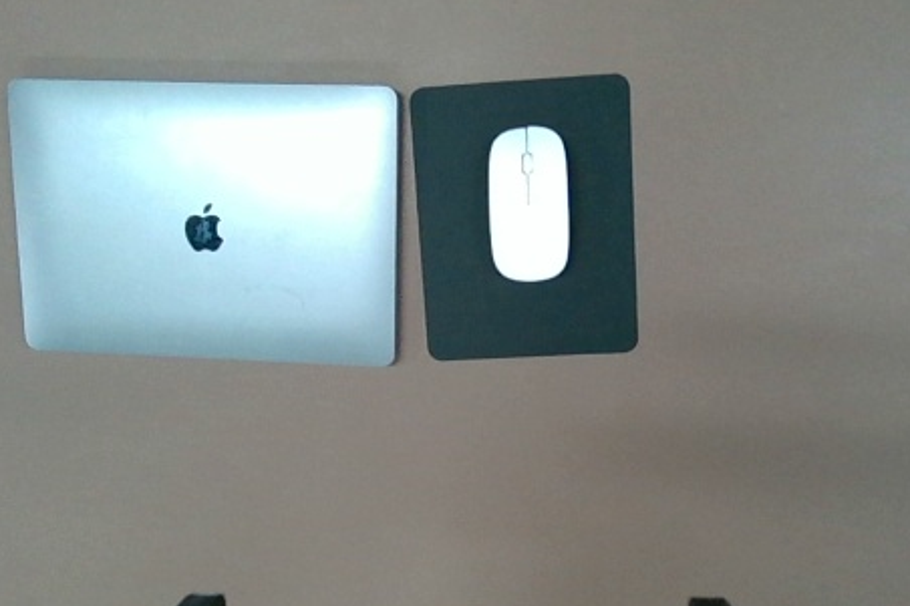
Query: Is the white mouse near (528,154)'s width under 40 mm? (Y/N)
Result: N.
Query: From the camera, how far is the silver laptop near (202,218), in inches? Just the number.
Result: 23.8
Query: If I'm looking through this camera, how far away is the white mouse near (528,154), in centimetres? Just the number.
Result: 57.5
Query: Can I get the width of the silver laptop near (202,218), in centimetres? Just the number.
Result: 21.1
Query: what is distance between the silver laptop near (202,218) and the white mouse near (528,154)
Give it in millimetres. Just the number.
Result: 258
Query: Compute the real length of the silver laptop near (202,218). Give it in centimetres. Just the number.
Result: 30.6
